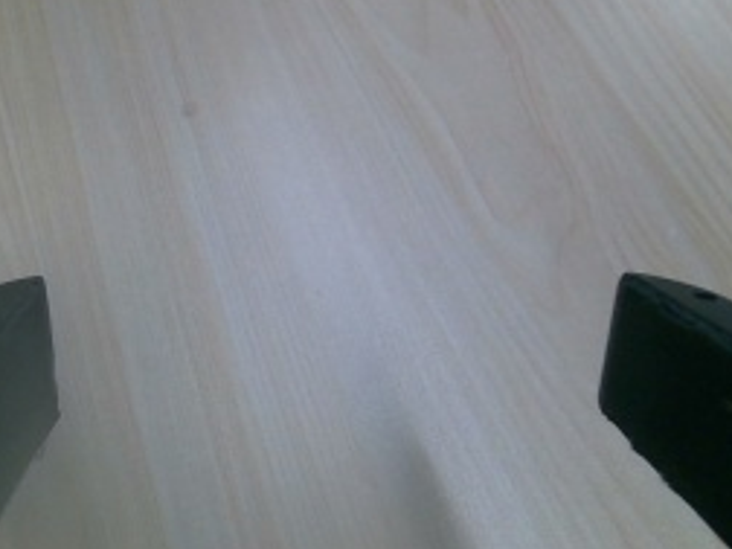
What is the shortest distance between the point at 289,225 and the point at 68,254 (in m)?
0.072

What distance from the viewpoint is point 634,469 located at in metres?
0.180

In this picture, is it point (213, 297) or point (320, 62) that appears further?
point (320, 62)

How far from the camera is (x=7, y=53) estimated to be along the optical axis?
0.725 feet

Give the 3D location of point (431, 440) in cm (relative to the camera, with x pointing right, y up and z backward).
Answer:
(1.7, -4.5, -17.8)

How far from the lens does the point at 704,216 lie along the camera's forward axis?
21.2 cm

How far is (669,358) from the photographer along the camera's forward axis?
89 mm

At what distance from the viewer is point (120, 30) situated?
0.750ft

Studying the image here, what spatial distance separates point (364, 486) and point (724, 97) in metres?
0.178

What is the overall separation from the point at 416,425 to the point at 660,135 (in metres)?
0.129

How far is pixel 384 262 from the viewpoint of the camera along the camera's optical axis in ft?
0.651

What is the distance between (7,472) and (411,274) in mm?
139

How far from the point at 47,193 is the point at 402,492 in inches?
5.76

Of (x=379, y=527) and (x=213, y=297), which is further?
(x=213, y=297)

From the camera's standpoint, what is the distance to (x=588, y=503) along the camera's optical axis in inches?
6.91

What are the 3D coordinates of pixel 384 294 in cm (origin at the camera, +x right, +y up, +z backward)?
(0.5, -0.6, -19.4)

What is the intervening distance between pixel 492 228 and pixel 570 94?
61 millimetres

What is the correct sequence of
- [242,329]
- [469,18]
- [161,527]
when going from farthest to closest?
1. [469,18]
2. [242,329]
3. [161,527]

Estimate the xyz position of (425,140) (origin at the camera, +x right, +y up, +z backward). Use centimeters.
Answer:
(1.9, 4.5, -21.7)

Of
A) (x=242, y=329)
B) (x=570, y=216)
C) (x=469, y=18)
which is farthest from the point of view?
(x=469, y=18)

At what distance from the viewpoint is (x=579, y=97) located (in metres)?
0.228

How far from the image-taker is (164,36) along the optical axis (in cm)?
22.9

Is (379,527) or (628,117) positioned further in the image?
(628,117)
